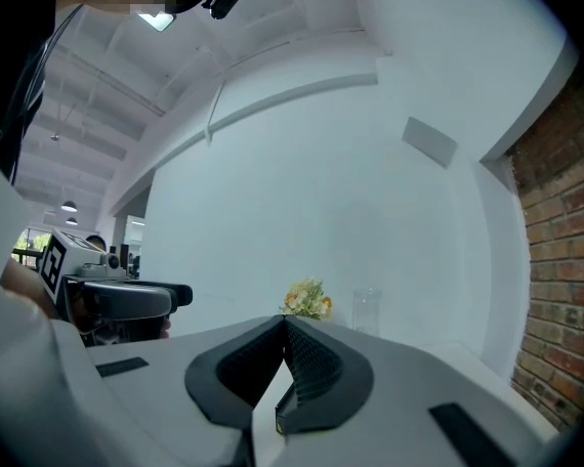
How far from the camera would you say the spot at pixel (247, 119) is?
91.8 centimeters
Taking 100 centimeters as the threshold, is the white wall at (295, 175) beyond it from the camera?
Nope
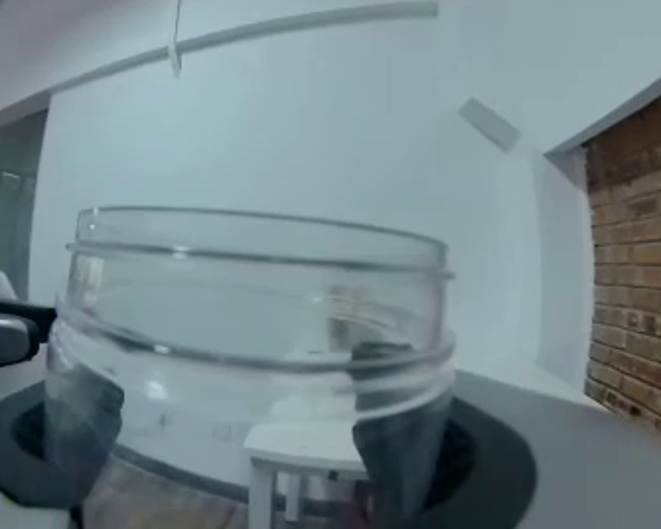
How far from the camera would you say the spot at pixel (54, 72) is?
107.2 centimeters
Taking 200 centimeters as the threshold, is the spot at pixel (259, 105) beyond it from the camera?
Nope
